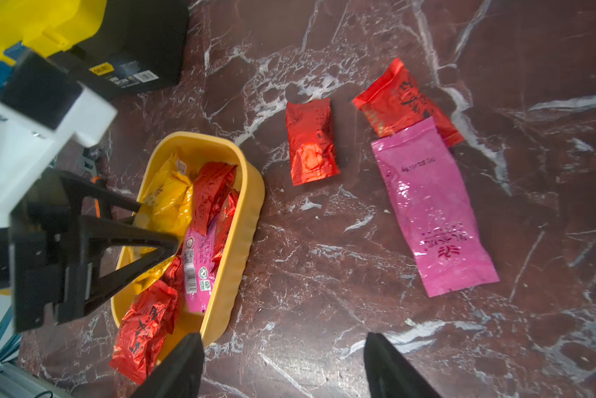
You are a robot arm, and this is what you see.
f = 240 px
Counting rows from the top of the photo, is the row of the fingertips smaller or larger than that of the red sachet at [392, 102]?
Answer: Larger.
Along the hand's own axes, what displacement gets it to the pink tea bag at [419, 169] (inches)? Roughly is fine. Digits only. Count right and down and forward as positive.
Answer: 5, -1, 5
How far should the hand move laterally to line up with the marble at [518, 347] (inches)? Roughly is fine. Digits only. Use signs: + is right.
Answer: 8
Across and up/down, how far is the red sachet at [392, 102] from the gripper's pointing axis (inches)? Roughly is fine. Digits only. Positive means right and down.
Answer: 4, -3
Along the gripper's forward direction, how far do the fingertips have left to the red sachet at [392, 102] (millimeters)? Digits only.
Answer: 188
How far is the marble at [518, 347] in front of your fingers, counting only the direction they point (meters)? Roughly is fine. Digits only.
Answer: 0.07
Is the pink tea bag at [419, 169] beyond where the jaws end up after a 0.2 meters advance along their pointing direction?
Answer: No.
